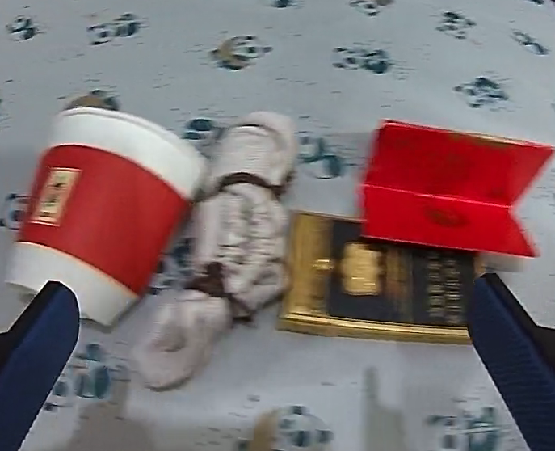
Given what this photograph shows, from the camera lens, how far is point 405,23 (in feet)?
1.081

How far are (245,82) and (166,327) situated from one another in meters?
0.162

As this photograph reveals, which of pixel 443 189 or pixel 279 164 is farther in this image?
pixel 443 189

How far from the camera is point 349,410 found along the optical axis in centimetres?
19.9

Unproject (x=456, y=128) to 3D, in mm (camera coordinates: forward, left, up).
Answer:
(281, -108, 55)

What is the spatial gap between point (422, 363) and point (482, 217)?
84 millimetres

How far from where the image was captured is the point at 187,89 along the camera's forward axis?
28.2 cm

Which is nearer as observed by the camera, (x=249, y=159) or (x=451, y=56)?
(x=249, y=159)

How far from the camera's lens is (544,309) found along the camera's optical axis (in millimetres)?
226

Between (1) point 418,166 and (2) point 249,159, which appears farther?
(1) point 418,166

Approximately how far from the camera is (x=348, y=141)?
0.271 metres

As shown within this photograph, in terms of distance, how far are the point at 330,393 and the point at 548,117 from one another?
0.232 metres

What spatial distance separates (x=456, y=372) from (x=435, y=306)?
0.033 m

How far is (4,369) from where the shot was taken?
7.7 centimetres

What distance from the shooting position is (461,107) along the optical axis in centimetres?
28.9

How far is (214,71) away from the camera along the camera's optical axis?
29.1 centimetres

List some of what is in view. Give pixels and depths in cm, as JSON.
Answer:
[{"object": "panda-print tablecloth", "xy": [429, 34], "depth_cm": 32.6}, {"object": "red-sleeved paper cup", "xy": [106, 208], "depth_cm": 19.4}, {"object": "open red case", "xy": [445, 200], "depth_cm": 25.2}, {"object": "gold-and-black box", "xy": [376, 288], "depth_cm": 21.4}]

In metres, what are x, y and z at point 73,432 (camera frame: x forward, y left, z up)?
(0.182, 0.083, -0.089)
